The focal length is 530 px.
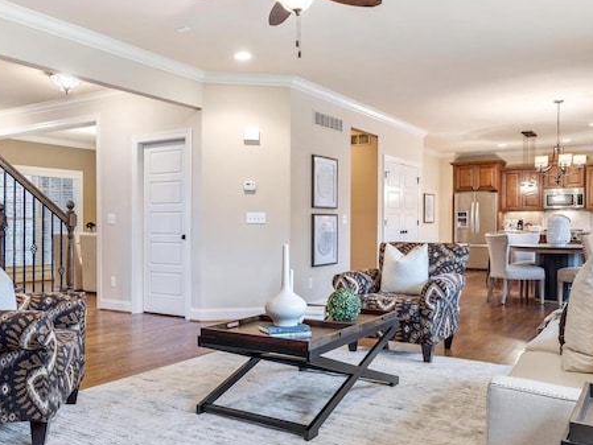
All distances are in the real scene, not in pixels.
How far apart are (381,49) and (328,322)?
2959mm

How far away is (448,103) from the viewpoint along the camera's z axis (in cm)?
721

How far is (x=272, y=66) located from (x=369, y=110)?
94.3 inches

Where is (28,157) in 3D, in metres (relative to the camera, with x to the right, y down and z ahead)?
(-4.72, -1.14, 8.94)

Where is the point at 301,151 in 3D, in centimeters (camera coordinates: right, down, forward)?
(5, -81, 598)

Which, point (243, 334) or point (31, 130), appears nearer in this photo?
point (243, 334)

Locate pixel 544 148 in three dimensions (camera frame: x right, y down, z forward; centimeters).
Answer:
(513, -153, 1131)

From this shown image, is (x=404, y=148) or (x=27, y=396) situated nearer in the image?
(x=27, y=396)

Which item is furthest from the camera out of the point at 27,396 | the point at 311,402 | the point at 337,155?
the point at 337,155

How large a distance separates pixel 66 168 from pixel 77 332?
7.62 meters

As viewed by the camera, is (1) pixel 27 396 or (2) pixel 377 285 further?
(2) pixel 377 285

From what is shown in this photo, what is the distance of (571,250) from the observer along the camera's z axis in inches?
271

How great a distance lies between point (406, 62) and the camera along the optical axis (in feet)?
17.6

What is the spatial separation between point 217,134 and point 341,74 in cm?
149

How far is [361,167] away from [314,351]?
5956mm

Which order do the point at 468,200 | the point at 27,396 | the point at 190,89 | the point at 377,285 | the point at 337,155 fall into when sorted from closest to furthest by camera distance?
the point at 27,396, the point at 377,285, the point at 190,89, the point at 337,155, the point at 468,200

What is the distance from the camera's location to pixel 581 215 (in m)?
11.0

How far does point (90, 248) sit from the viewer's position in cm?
754

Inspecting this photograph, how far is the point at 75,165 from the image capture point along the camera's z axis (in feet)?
32.1

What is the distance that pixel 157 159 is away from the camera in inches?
234

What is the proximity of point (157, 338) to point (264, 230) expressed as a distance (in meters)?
1.70

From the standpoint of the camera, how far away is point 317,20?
4201 mm

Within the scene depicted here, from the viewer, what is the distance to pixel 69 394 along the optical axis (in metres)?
2.60
